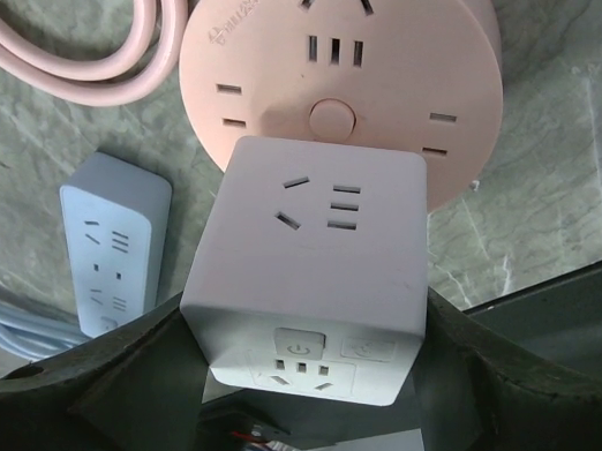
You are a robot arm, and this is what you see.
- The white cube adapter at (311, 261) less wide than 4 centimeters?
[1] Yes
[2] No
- [2] No
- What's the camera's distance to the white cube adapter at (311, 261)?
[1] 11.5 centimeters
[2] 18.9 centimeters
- [1] 11.5 centimeters
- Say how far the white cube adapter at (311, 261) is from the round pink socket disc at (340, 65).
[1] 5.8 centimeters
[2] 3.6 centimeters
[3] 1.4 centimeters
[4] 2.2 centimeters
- [1] 5.8 centimeters
